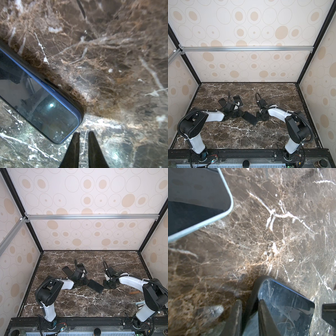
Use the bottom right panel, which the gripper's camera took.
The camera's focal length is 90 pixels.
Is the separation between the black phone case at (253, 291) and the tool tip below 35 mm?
yes
